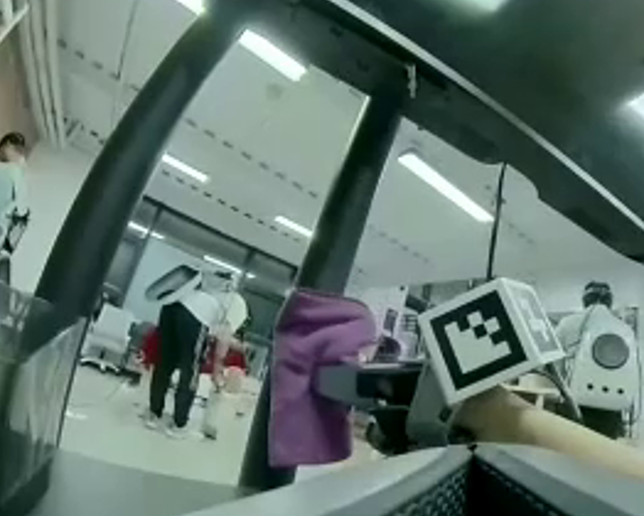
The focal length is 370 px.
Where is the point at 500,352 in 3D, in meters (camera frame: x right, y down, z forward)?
(0.104, 0.058, 0.200)

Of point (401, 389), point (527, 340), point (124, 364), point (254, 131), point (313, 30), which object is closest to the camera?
point (527, 340)

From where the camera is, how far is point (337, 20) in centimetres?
29.3

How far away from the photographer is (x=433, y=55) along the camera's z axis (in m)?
0.302

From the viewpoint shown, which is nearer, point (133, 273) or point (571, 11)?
point (571, 11)

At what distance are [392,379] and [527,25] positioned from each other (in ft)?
1.394

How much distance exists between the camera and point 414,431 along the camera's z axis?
0.726 ft

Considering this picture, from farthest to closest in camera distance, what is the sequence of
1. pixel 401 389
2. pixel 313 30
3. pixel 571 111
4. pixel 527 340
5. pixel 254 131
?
pixel 254 131
pixel 571 111
pixel 313 30
pixel 401 389
pixel 527 340

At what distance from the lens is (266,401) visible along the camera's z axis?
1.120ft

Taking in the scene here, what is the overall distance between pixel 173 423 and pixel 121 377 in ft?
7.322

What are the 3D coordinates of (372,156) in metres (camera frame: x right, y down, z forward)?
(0.053, -0.115, 0.414)

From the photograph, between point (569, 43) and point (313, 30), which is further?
point (569, 43)

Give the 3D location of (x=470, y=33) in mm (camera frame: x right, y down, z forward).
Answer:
(133, -230, 321)

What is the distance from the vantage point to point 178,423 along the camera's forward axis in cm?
293.4

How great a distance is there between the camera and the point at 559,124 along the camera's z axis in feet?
1.133

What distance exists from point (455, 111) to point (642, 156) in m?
0.344

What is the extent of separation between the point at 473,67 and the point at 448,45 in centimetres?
3.2

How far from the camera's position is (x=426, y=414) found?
217 mm

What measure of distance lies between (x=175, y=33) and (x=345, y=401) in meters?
3.572

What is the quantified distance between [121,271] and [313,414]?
553.3 centimetres

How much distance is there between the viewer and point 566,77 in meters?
0.365

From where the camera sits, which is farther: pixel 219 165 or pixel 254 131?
pixel 219 165

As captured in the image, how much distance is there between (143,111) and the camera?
1.105ft
